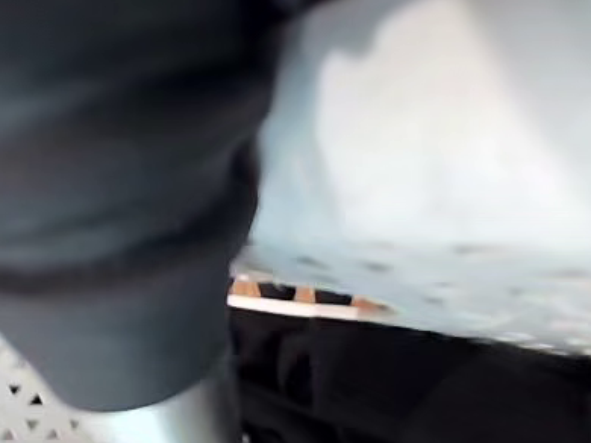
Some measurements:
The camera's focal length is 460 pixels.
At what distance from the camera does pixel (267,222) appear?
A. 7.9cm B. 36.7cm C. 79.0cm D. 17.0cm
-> A
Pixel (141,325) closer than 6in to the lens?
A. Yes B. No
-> A
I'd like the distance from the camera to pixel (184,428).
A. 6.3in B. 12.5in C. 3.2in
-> C
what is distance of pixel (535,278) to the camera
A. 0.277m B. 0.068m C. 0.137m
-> B
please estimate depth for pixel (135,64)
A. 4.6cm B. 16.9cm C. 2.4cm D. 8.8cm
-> A
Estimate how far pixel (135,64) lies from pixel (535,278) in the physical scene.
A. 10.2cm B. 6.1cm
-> B
